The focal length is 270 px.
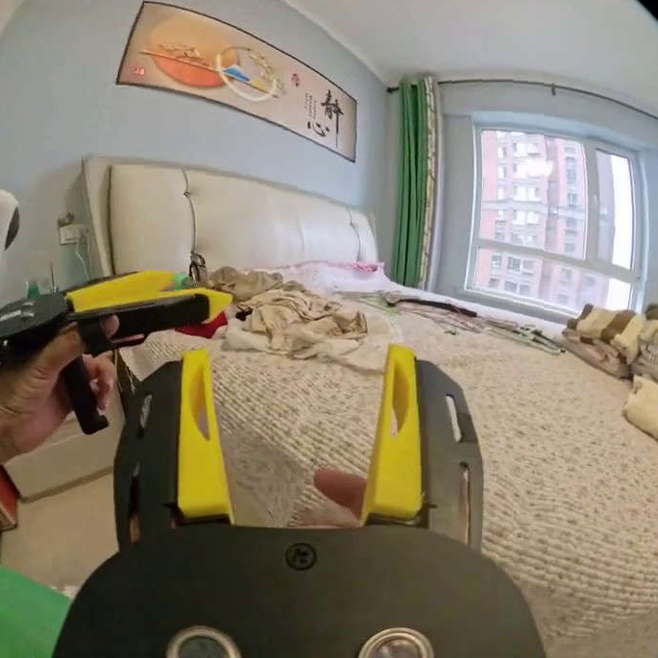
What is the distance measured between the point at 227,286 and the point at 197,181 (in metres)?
0.76

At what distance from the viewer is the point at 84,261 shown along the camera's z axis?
93.3cm

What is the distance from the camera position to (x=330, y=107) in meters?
2.09

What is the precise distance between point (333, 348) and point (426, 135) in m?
3.18

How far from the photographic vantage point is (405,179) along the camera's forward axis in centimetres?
290.5

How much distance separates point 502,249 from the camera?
280.6cm

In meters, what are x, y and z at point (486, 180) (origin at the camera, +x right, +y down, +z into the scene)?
(1.917, -1.795, 2.708)

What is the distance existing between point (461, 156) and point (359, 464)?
11.646ft

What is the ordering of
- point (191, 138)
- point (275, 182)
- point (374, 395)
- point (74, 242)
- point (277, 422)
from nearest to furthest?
point (277, 422) → point (374, 395) → point (74, 242) → point (191, 138) → point (275, 182)

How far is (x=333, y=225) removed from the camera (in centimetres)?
215.4

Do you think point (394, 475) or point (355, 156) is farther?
point (355, 156)

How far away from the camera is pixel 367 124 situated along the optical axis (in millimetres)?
2580

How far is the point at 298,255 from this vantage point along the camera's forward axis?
178.4cm

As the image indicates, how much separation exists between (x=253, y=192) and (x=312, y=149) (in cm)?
91.9

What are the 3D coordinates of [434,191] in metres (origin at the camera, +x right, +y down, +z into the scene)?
(1.209, -1.547, 2.745)

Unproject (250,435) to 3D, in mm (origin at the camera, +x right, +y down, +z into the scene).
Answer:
(-156, 212, 497)

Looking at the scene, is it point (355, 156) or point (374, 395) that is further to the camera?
point (355, 156)

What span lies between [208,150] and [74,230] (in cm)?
90.4

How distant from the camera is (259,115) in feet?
5.12

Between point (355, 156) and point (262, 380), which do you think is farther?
point (355, 156)

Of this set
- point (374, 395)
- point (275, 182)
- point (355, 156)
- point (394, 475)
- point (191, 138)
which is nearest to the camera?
point (394, 475)

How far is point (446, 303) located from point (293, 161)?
5.106ft

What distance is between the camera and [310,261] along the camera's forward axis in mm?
1878
